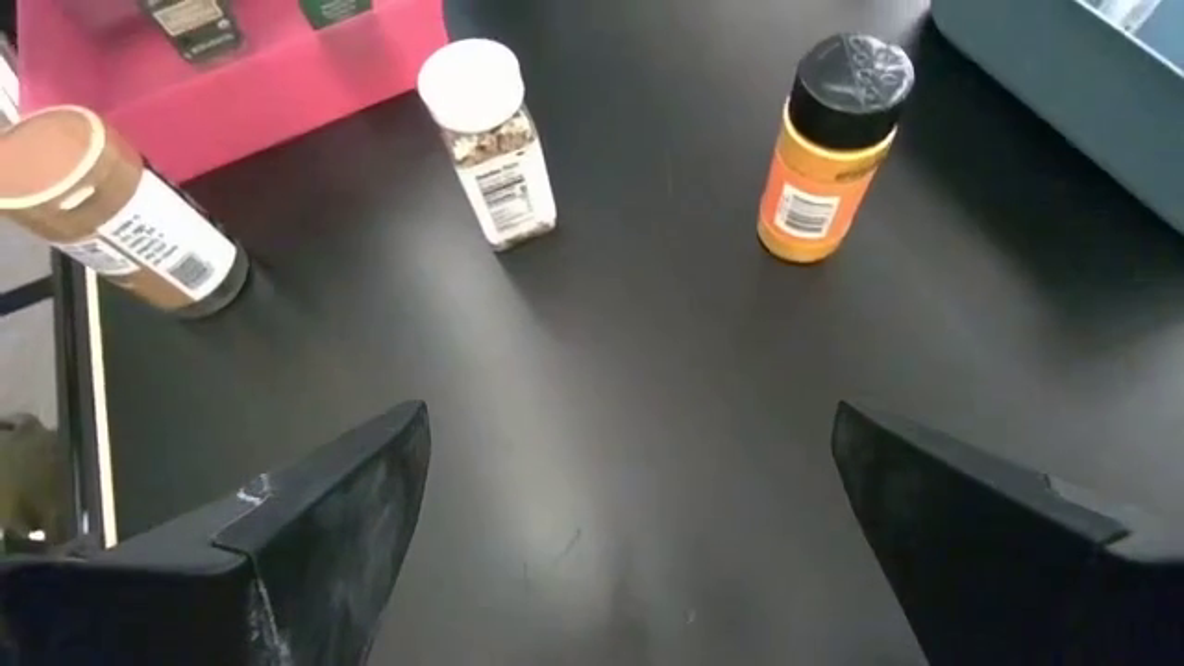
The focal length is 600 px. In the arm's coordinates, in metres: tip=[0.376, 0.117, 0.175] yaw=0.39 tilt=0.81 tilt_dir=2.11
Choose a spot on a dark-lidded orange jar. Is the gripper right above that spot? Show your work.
Dark-lidded orange jar: at (827, 143)
Where the gripper would land: (672, 539)
Gap right in the image: about 0.073 m
Gap up in the image: about 0.143 m
Image right, in the arm's axes = (cos(yaw), sin(yaw)) = (cos(0.39), sin(0.39)) = (0.925, 0.380)
Image up, in the arm's axes = (-sin(yaw), cos(yaw)) = (-0.380, 0.925)
Move = gap right * image right + gap up * image up = 0.073 * (0.925, 0.380) + 0.143 * (-0.380, 0.925) = (0.013, 0.160) m
Goal = tip + move = (0.376, 0.117) + (0.013, 0.160) = (0.389, 0.277) m
Length of the move = sqrt(0.013^2 + 0.160^2) = 0.161 m
Lined up (within 0.02 m)? 0.161 >= 0.02, so no
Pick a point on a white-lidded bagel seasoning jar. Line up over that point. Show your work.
White-lidded bagel seasoning jar: at (485, 137)
Where the gripper would land: (672, 539)
Gap right in the image: about -0.073 m
Gap up in the image: about 0.162 m
Image right, in the arm's axes = (cos(yaw), sin(yaw)) = (cos(0.39), sin(0.39)) = (0.925, 0.380)
Image up, in the arm's axes = (-sin(yaw), cos(yaw)) = (-0.380, 0.925)
Move = gap right * image right + gap up * image up = -0.073 * (0.925, 0.380) + 0.162 * (-0.380, 0.925) = (-0.129, 0.122) m
Goal = tip + move = (0.376, 0.117) + (-0.129, 0.122) = (0.247, 0.239) m
Length of the move = sqrt((-0.129)^2 + 0.122^2) = 0.178 m
Lined up before moving (within 0.02 m)? 0.178 >= 0.02, so no
